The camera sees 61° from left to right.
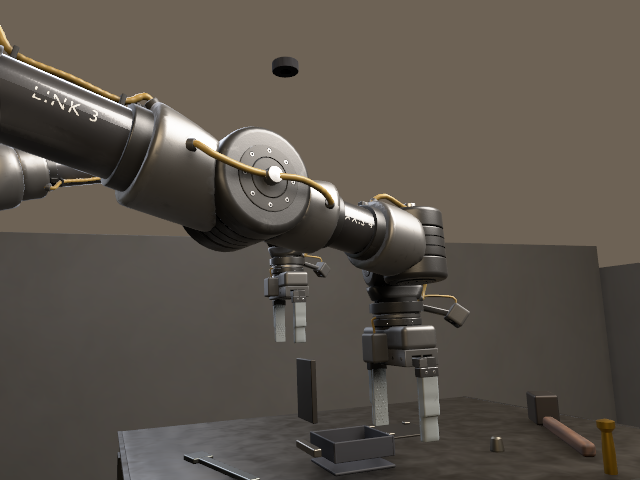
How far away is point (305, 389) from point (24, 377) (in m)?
1.89

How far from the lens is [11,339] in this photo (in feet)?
7.73

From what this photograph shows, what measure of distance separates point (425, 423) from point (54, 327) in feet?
7.34

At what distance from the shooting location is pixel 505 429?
1.28 meters

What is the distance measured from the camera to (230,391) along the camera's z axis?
2.66 m

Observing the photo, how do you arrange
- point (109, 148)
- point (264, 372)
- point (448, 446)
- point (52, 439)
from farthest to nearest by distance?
point (264, 372) > point (52, 439) > point (448, 446) > point (109, 148)

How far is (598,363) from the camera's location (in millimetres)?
3563

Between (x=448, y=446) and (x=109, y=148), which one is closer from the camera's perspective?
(x=109, y=148)

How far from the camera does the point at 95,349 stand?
2.47 metres

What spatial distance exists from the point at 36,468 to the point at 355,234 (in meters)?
2.37

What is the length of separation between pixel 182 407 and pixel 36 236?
1038 mm

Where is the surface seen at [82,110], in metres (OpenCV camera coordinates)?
(-0.175, -0.095, 0.397)

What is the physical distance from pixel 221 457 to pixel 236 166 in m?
0.85

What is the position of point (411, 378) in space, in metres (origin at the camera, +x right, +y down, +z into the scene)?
(0.516, 0.780, 3.041)

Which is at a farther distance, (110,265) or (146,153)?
(110,265)

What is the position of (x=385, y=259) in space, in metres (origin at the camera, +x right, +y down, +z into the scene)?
(0.070, 0.021, 0.574)

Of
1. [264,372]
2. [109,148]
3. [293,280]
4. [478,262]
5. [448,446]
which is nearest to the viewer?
[109,148]

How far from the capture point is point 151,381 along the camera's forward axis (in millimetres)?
2538

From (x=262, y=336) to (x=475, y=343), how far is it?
4.327 feet

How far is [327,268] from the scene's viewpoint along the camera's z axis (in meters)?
1.11

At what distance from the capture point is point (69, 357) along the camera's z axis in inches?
95.58

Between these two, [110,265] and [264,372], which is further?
[264,372]

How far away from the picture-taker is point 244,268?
2.79 meters
